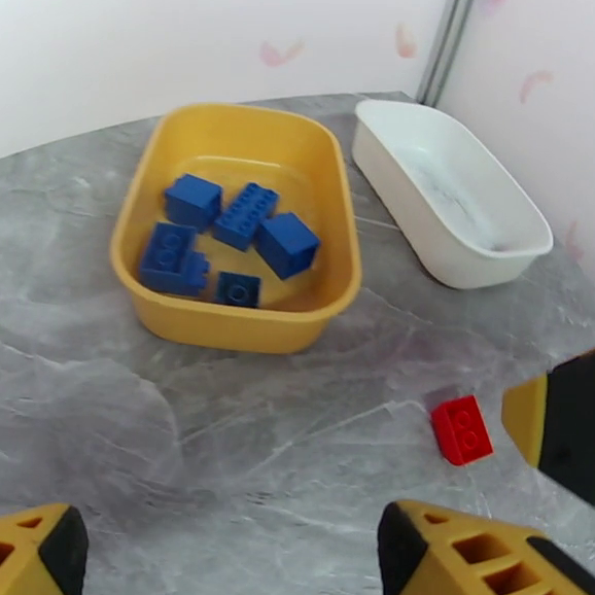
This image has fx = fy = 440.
### Stitching this image onto the right end of a panorama, would the white tray at pixel (x=422, y=207) sit nearer the stitch line than the far edge?
no

### Which side should I shove the white tray at pixel (x=422, y=207) from, right or left, so it slides out of the frame across the more distant side edge?
right

